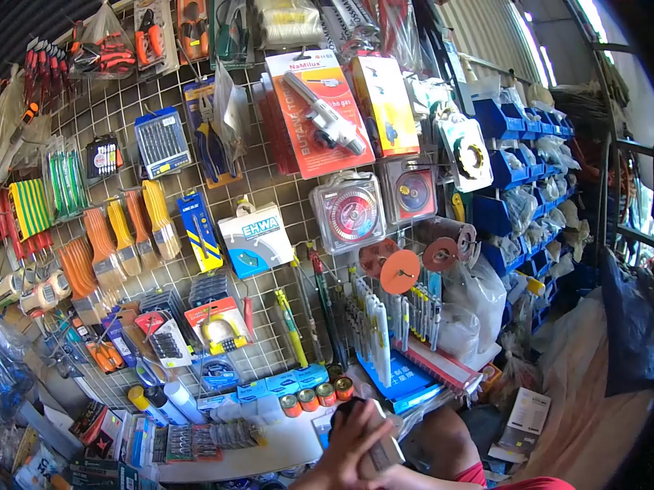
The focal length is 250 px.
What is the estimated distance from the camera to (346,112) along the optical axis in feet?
1.21

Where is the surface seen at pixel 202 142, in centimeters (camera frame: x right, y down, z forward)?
(-25.6, -21.7, 44.9)

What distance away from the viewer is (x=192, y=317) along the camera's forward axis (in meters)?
0.45

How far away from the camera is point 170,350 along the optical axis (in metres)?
0.45

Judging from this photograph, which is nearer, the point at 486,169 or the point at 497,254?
the point at 486,169

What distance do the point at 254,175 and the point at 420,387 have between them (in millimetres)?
728

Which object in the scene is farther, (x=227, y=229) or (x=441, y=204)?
(x=441, y=204)

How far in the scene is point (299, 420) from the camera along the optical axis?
0.61 m

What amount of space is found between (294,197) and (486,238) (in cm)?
63.0

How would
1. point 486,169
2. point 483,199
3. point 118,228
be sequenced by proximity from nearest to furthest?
point 118,228, point 486,169, point 483,199

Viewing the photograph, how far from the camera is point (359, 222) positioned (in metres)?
0.58

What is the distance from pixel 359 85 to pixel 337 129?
0.14 metres

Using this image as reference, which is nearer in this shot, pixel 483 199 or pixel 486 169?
pixel 486 169

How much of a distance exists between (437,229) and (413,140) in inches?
11.78

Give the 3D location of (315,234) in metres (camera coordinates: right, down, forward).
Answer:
(-0.029, -0.027, 0.634)

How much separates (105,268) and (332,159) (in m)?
0.50

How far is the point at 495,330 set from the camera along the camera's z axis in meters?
0.68

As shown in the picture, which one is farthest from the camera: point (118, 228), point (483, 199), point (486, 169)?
point (483, 199)

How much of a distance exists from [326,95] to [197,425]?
0.91 meters

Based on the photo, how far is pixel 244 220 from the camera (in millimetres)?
511

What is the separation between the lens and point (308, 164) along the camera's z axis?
376mm

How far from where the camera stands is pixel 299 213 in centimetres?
60.4

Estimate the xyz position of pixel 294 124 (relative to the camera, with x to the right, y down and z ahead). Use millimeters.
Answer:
(-46, -187, 357)
